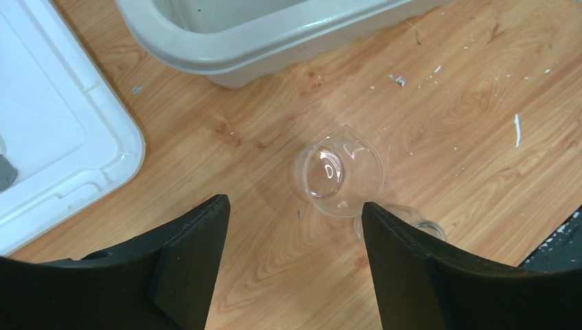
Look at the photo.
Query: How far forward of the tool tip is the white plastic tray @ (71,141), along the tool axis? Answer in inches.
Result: Roughly 3.1 in
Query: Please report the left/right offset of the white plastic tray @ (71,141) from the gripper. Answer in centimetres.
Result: Left: 17.7 cm
